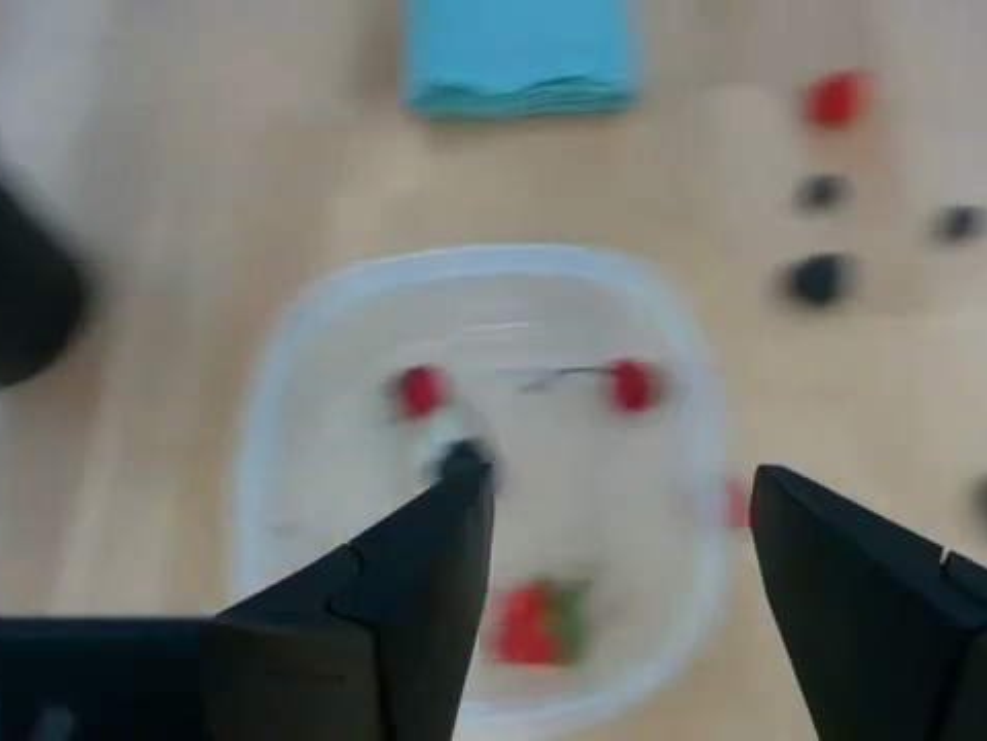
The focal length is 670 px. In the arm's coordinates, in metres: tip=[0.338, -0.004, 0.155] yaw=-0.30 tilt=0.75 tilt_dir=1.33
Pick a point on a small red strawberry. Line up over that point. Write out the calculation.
Small red strawberry: at (422, 383)
Where the gripper would land: (617, 584)
Gap right in the image: about -0.075 m
Gap up in the image: about 0.075 m
Image right, in the arm's axes = (cos(yaw), sin(yaw)) = (cos(-0.30), sin(-0.30)) = (0.955, -0.296)
Image up, in the arm's axes = (-sin(yaw), cos(yaw)) = (0.296, 0.955)
Move = gap right * image right + gap up * image up = -0.075 * (0.955, -0.296) + 0.075 * (0.296, 0.955) = (-0.049, 0.094) m
New position = tip + move = (0.338, -0.004) + (-0.049, 0.094) = (0.289, 0.090) m
Length of the move = sqrt((-0.049)^2 + 0.094^2) = 0.106 m
Lined up before moving (within 0.02 m)? 0.106 >= 0.02, so no
